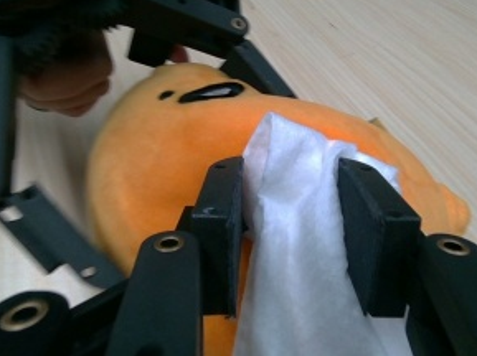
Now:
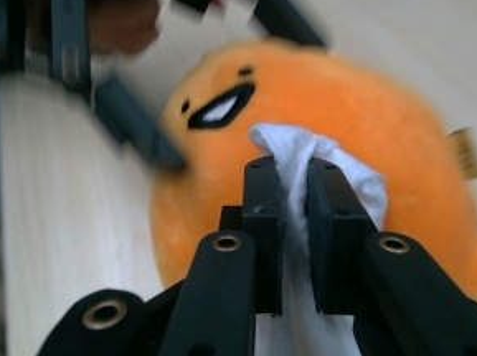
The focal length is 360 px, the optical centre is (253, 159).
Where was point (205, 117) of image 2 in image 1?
moved
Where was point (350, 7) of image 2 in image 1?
[299, 29]
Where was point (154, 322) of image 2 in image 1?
on the gripper
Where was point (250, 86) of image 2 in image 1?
moved
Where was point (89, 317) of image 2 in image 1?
on the gripper
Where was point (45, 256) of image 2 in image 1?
out of view
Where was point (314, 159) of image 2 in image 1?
moved
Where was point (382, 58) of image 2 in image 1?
[328, 83]
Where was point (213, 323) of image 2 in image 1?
on the gripper
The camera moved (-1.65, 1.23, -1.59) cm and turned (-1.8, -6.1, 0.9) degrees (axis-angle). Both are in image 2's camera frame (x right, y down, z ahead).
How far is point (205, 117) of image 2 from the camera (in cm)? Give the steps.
In image 1: it moved, so can't triangulate
Depth ≈ 12.8 cm
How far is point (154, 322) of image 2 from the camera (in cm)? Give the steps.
In image 1: it moves with the camera, so can't triangulate
Depth ≈ 5.8 cm
